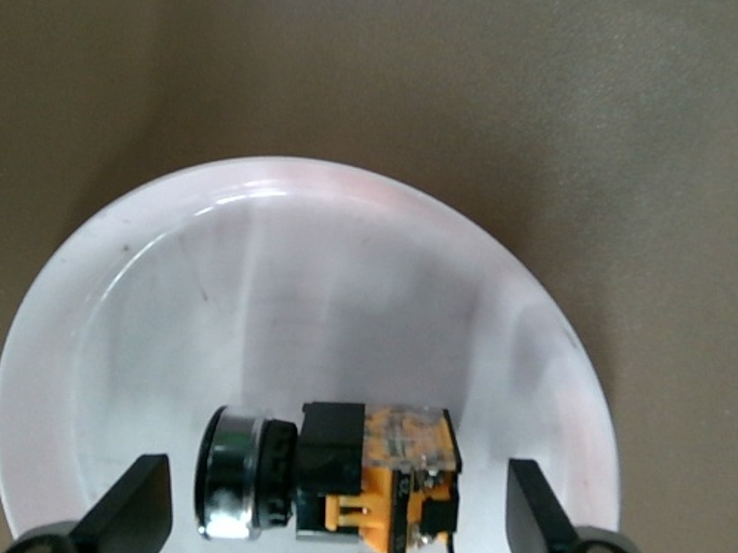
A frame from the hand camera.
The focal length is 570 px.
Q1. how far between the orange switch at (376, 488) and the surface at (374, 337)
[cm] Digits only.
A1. 4.4

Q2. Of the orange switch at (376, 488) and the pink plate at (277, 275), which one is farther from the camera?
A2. pink plate

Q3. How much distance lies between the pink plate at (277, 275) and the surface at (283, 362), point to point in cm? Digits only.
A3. 2.7

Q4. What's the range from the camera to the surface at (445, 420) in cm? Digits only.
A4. 16.2

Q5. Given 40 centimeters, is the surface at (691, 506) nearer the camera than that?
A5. Yes

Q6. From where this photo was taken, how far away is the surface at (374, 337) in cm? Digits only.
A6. 16.9

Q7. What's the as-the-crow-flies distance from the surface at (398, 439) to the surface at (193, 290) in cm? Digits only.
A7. 7.7

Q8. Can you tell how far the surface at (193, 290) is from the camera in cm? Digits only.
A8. 17.6

